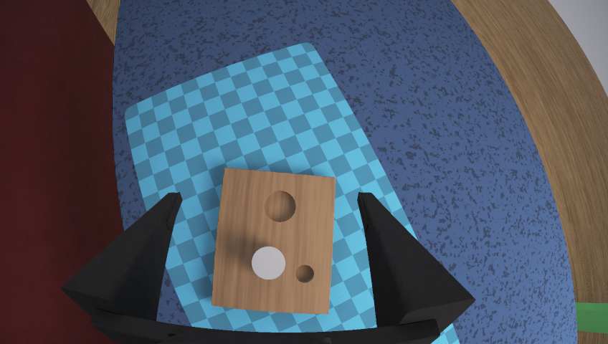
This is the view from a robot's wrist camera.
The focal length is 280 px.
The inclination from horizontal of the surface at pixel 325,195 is 0°.
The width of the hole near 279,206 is 4 centimetres.
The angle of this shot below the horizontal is 73°.
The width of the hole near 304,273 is 2 centimetres.
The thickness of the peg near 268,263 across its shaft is 3 centimetres.
